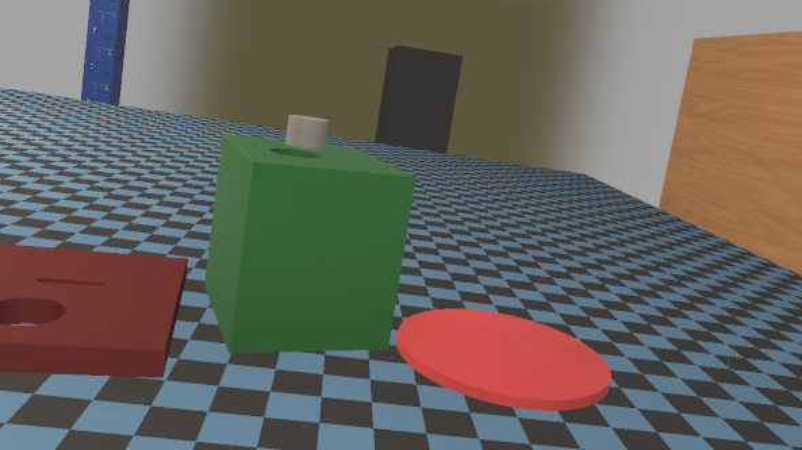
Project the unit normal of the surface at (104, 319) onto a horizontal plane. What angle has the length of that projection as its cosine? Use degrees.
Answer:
Around 90 degrees
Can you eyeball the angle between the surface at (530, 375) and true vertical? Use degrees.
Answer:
Around 90 degrees
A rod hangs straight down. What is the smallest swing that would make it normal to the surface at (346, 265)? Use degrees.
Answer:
Around 90 degrees
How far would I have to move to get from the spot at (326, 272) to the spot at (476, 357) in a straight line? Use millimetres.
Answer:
Around 67 millimeters
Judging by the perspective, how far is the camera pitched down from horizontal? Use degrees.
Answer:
Around 12 degrees
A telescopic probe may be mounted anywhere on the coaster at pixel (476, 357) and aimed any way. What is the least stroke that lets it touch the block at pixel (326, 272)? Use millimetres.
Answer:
Around 4 millimeters
